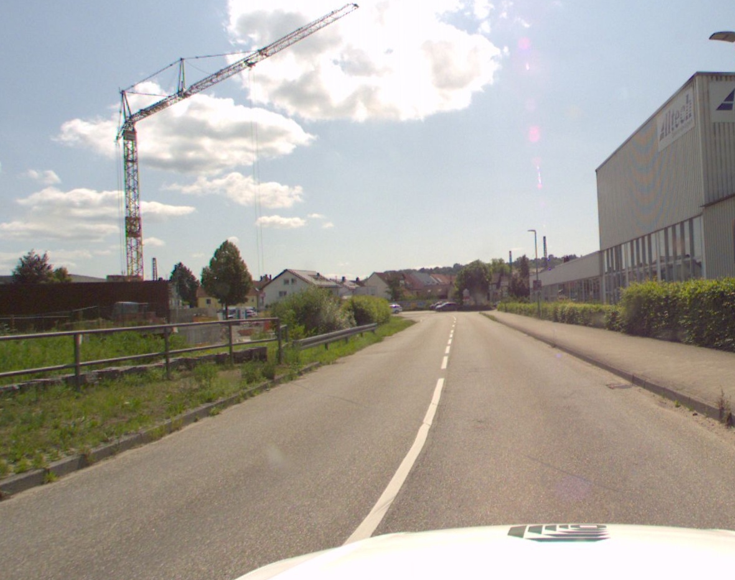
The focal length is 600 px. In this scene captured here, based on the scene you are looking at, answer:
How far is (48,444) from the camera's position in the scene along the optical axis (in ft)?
26.2

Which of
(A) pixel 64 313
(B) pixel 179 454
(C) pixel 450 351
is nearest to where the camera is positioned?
(B) pixel 179 454

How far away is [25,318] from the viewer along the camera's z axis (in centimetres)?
6075

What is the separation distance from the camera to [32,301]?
200ft

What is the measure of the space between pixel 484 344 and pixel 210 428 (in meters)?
13.9

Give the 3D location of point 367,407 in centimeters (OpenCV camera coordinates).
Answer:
(9, 178, 963)

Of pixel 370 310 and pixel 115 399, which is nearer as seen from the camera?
pixel 115 399

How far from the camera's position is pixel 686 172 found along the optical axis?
2071cm

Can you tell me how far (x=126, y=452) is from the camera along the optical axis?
8140 mm

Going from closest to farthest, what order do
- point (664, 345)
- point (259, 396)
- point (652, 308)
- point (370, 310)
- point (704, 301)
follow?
point (259, 396) → point (704, 301) → point (664, 345) → point (652, 308) → point (370, 310)

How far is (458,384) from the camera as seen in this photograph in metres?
11.3

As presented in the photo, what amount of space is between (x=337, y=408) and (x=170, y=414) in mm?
2218

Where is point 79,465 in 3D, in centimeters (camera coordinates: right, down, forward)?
(-280, 181, 745)

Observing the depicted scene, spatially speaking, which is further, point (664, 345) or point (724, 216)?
point (724, 216)

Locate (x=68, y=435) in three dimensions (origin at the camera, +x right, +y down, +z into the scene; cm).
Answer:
(-327, 168, 838)

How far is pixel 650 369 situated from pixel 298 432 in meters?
6.40

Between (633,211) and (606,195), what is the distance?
5.51 m

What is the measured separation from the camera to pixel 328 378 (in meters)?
14.6

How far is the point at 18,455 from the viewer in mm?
7445

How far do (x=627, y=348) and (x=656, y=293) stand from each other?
293 centimetres

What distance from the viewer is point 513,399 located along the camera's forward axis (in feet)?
29.7

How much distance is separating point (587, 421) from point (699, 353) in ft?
21.4

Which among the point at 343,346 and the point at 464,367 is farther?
the point at 343,346
